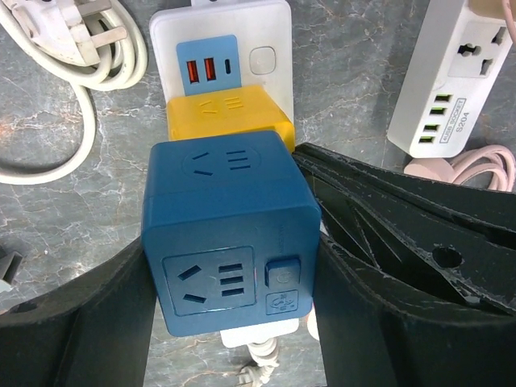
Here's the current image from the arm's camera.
From which side of the photo should a sideways-moving cover start so that the white power strip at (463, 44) stays visible longer than the blue cube plug, left or right?
a: right
b: left
Answer: b
If this photo were printed and then turned round through a full circle, which side would the white power strip be on, left or right?
a: left
b: right
Answer: b
Towing the white power strip and the blue cube plug away from the lens together, is the white power strip the trailing one?
a: yes
b: no
Answer: b
If a depth map placed the white power strip at the distance where the blue cube plug really is, would the mapped distance for the white power strip be too high or too low?
a: too high
b: too low
Answer: b
